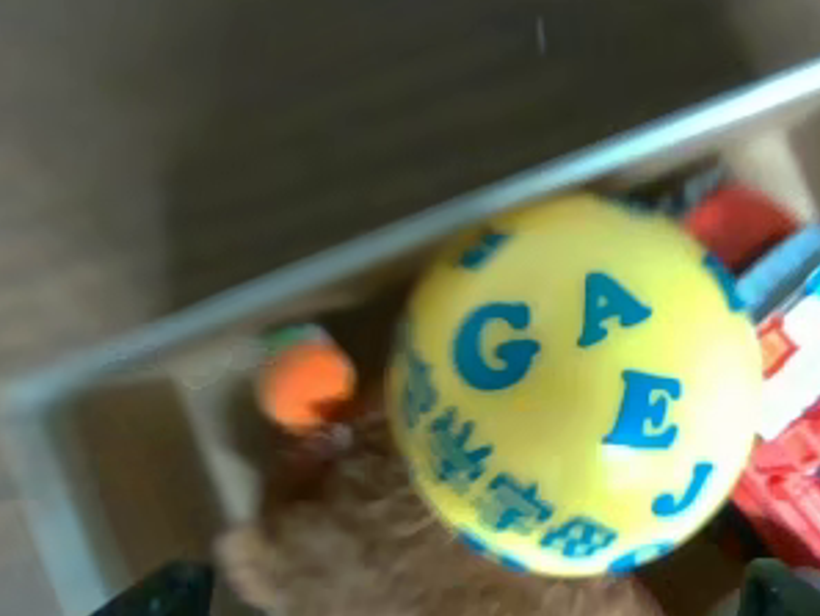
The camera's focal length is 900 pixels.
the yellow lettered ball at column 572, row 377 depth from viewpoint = 0.147m
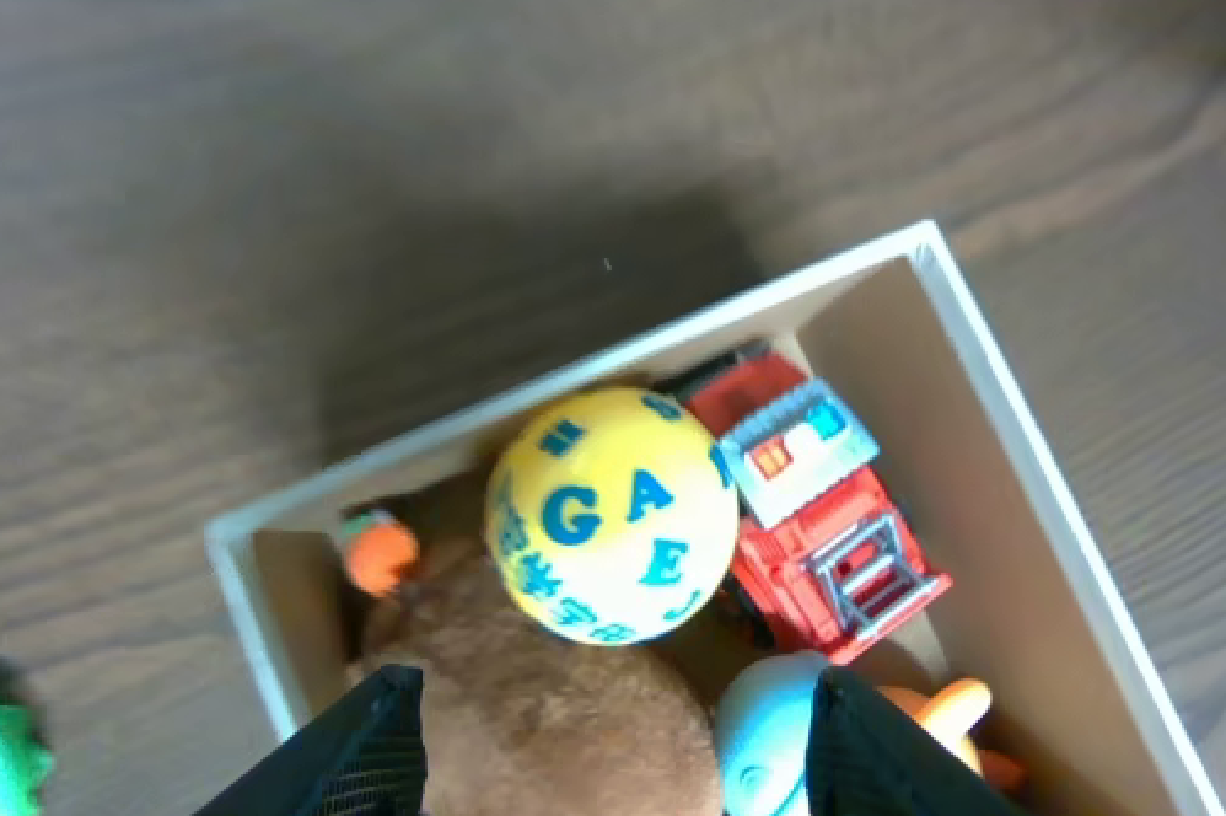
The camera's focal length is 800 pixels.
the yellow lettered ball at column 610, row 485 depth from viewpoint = 0.191m
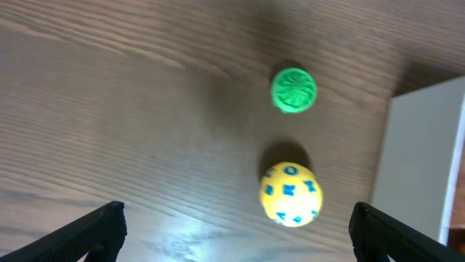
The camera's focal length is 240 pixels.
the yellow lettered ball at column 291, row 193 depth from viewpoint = 0.227m
